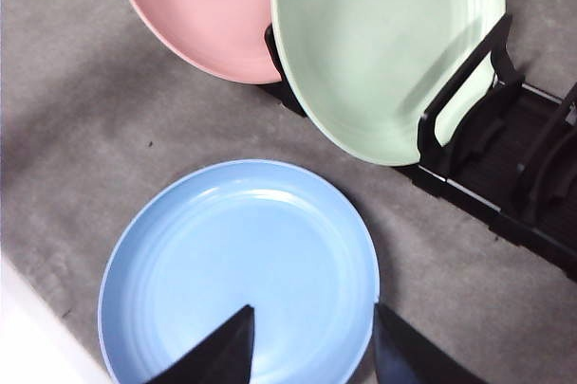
Moving the black rack at (522, 164) over to the blue plate at (260, 233) requires a horizontal shift in the frame to the left.
Direction to move the gripper sideways, away from the pink plate at (214, 27): right.
For the black rack at (522, 164) versus the pink plate at (214, 27) in the camera frame, the vertical direction is down.
In image terms, the vertical direction the blue plate at (260, 233) must move to reach the pink plate at (214, 27) is up.
